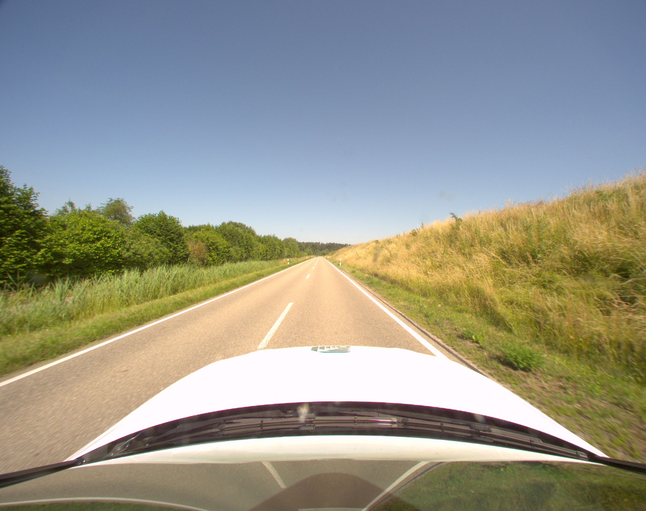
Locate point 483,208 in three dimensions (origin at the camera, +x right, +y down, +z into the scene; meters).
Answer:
(10.66, -3.08, 16.48)

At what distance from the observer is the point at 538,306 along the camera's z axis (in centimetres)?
492

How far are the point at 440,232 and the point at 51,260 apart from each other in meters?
22.4

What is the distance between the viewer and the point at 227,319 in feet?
19.4

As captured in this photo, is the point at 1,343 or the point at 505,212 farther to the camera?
the point at 505,212

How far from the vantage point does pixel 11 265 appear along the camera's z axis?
31.6 ft

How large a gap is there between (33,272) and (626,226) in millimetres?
20888

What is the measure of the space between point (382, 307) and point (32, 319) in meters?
8.69

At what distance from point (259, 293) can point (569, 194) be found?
14.4 m

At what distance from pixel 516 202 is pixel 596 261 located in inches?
401

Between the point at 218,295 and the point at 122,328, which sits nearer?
the point at 122,328

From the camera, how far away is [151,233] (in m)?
18.6

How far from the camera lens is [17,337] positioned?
15.7ft

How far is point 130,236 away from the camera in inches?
686

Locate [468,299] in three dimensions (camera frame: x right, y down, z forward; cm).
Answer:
(422, 132, 721)

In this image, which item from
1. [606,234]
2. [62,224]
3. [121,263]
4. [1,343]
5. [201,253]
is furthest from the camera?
[201,253]

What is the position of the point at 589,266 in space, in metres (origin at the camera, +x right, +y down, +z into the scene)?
(6.74, 0.31, 6.22)

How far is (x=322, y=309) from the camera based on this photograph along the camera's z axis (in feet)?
22.4

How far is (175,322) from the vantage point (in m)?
5.74

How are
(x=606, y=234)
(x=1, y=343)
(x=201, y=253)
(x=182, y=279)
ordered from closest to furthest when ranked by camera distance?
(x=1, y=343) → (x=606, y=234) → (x=182, y=279) → (x=201, y=253)

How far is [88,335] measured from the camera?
448cm

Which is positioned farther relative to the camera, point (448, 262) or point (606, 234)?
point (448, 262)

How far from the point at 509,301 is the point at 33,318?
11.5 metres
